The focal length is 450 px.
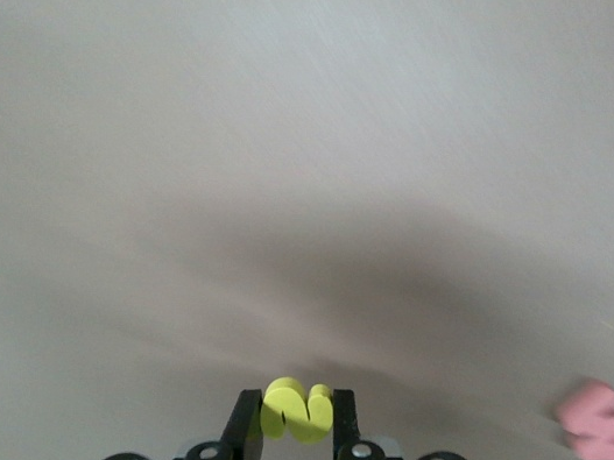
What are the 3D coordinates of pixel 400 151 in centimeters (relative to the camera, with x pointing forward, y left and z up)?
(18.6, -3.8, 3.2)

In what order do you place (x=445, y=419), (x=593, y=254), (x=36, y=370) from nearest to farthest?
(x=593, y=254)
(x=445, y=419)
(x=36, y=370)

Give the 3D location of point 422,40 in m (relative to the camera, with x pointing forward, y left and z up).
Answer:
(0.177, -0.045, 0.074)

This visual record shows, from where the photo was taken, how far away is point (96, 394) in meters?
0.229

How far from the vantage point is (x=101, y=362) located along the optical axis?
0.225 metres

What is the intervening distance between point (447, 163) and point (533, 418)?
120 millimetres

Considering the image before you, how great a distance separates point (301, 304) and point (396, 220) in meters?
0.057

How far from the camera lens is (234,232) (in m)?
0.202

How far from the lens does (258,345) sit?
210mm

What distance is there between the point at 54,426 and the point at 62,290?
0.077 m

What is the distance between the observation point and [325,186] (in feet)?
0.632

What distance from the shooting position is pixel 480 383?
0.642 feet

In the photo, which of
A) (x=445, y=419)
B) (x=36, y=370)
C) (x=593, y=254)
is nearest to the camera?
(x=593, y=254)

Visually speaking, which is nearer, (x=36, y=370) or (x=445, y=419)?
(x=445, y=419)

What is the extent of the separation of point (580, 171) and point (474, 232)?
47 mm

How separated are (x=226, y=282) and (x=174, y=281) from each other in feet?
0.083

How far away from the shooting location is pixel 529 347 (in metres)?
0.190

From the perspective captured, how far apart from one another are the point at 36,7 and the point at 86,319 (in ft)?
0.463

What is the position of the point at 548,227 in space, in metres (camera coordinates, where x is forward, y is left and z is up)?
(0.181, -0.099, 0.001)

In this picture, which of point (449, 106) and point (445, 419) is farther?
point (445, 419)

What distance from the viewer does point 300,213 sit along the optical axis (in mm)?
196

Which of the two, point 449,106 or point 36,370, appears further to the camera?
point 36,370

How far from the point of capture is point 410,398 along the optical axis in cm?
20.2
